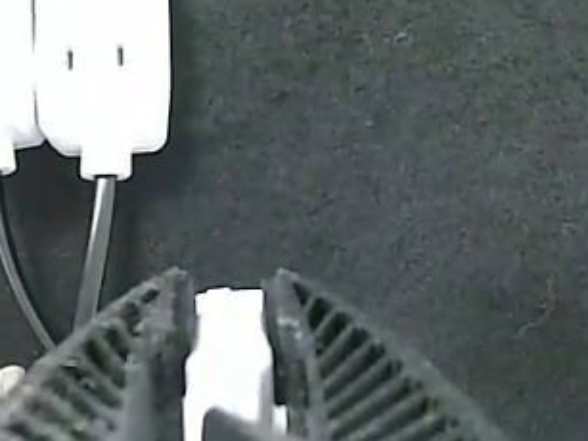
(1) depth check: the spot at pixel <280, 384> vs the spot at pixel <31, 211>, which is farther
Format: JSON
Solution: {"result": "spot at pixel <31, 211>"}
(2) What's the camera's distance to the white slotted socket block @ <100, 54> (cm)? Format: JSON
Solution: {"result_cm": 20}
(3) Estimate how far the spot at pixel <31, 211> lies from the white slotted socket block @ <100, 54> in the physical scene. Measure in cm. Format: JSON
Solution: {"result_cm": 4}
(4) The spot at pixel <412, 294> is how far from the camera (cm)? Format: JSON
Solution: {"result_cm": 20}
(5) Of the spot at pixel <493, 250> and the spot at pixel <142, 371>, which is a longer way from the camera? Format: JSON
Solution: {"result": "spot at pixel <493, 250>"}
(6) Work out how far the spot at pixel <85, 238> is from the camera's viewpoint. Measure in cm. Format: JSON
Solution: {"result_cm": 21}
